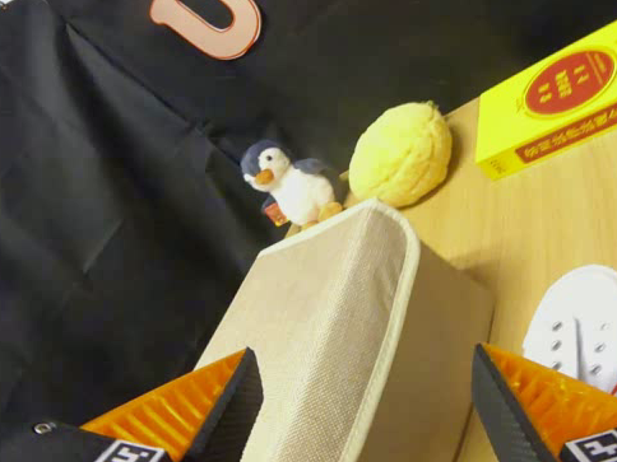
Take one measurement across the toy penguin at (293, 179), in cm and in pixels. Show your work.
Physical span ≈ 12.0 cm
Edges: (270, 195), (322, 161)
Apparent span = √((322 - 270)² + (195 - 161)²) = 62 px
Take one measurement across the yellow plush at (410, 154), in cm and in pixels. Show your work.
Physical span ≈ 12.9 cm
Edges: (357, 144), (447, 161)
Apparent span = √((447 - 357)² + (161 - 144)²) = 92 px
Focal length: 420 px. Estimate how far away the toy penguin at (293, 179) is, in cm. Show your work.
Distance from the camera = focal length × physical span / apparent span = 420 × 12.0 / 62 = 81.3 cm
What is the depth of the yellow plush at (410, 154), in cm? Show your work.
Distance from the camera = focal length × physical span / apparent span = 420 × 12.9 / 92 = 58.9 cm
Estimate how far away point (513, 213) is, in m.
0.439
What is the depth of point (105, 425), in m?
0.075
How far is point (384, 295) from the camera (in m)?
0.270
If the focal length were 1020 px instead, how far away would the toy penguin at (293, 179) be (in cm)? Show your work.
Distance from the camera = focal length × physical span / apparent span = 1020 × 12.0 / 62 = 197.4 cm
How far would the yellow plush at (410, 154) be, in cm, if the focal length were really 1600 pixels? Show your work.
Distance from the camera = focal length × physical span / apparent span = 1600 × 12.9 / 92 = 224.3 cm
